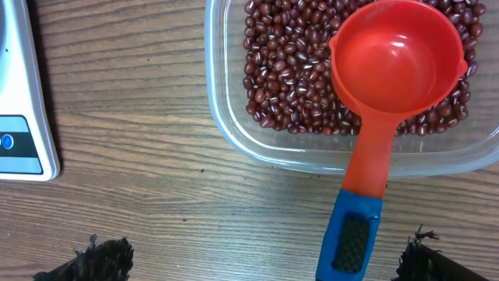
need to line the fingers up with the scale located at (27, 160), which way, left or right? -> For alignment with the scale, the direction of travel is left.
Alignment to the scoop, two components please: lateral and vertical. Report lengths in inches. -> For the TCP to aim directly at the scoop, the required in-plane correction is 2.9 inches right and 2.0 inches up.
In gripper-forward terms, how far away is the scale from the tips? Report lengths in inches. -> The axial distance from the jaws to the scale is 6.0 inches.
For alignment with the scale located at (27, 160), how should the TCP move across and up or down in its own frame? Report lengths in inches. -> To center the scale located at (27, 160) on the tool axis, the gripper moves 8.6 inches left and 1.5 inches down.
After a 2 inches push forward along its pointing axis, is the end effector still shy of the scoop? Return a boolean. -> true
